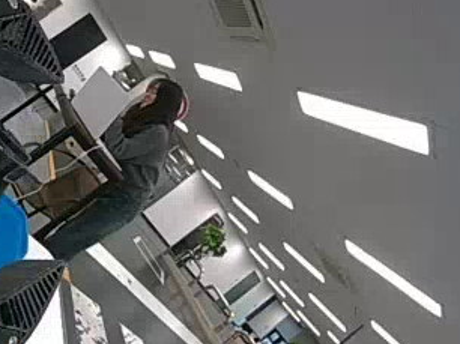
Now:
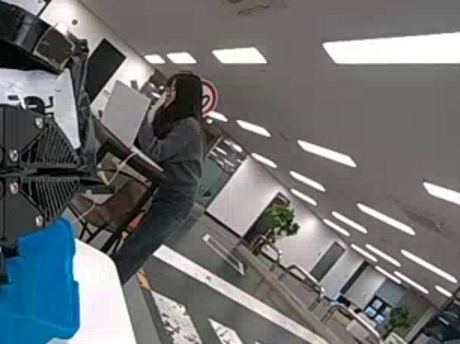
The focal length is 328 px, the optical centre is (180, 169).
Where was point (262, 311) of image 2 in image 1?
[171, 324]
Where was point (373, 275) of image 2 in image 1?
[278, 309]
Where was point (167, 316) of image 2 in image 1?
[80, 313]
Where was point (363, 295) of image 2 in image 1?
[264, 325]
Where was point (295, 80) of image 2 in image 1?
[262, 115]
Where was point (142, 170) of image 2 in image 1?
[100, 164]
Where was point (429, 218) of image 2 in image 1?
[339, 270]
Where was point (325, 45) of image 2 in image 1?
[299, 94]
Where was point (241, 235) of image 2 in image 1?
[170, 244]
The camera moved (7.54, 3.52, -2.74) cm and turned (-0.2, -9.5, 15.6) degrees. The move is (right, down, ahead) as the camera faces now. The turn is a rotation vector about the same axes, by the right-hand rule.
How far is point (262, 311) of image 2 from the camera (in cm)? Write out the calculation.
Same point in image 1: (171, 324)
Lens distortion: small
Corrected for the turn = (171, 324) rotated by (0.2, 9.5, -15.6) degrees = (268, 315)
Shift in x = 268 - 262 = 6 px, too small to triangulate
Depth by eye: about 476.1 cm
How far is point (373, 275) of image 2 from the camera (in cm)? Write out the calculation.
Same point in image 1: (278, 309)
Lens distortion: small
Corrected for the turn = (278, 309) rotated by (0.2, 9.5, -15.6) degrees = (378, 277)
Shift in x = 378 - 373 = 5 px, too small to triangulate
Depth by eye: about 617.3 cm
